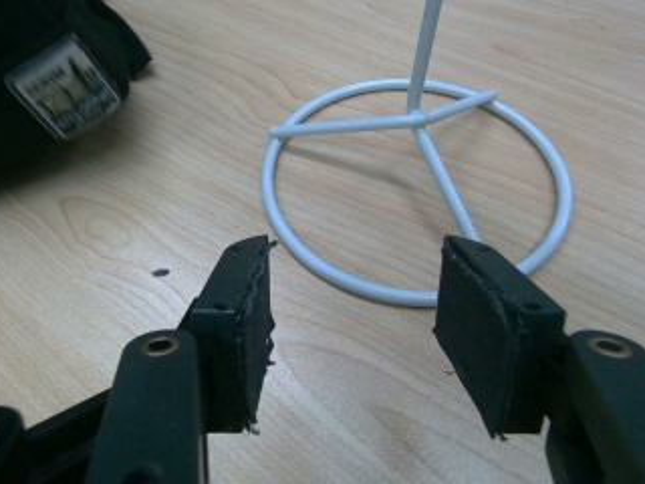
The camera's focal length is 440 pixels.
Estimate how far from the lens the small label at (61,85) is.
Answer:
0.178 m
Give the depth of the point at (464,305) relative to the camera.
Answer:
0.089 m
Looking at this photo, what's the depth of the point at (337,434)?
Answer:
0.137 m
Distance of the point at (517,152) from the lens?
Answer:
0.209 m
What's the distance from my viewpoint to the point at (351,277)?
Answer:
0.166 m
